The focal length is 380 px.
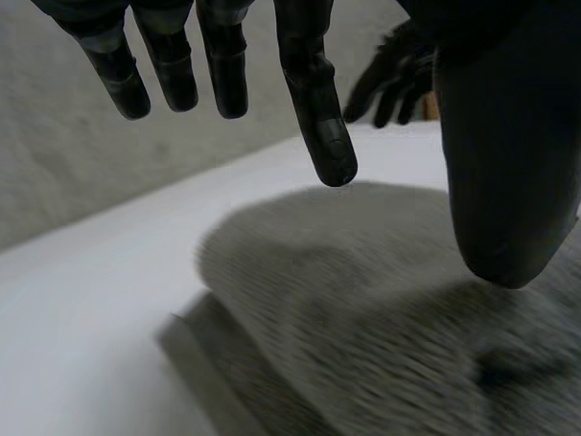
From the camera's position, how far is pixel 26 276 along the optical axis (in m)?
0.457

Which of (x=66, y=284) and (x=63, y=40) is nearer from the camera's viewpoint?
(x=66, y=284)

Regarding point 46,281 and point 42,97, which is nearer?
point 46,281

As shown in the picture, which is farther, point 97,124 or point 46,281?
point 97,124

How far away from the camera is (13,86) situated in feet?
1.807

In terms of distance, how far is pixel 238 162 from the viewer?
807 mm

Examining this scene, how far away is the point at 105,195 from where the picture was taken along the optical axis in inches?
25.93

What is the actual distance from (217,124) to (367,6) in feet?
2.082

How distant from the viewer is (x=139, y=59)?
2.182ft

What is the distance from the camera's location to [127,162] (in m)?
0.678

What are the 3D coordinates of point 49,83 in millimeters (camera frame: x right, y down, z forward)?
(-373, -208, 579)

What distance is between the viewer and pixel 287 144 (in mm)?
883

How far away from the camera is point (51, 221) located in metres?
0.607

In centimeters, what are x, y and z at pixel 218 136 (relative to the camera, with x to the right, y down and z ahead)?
(-15.3, -17.3, 79.9)

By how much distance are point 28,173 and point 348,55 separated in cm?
84.2

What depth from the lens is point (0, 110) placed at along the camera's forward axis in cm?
54.3

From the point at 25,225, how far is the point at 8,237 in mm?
27

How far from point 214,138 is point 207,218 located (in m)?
0.323

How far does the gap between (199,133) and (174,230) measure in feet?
1.083

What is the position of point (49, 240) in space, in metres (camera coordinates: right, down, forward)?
(-0.368, 0.035, 0.572)

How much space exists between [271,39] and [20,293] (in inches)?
28.04
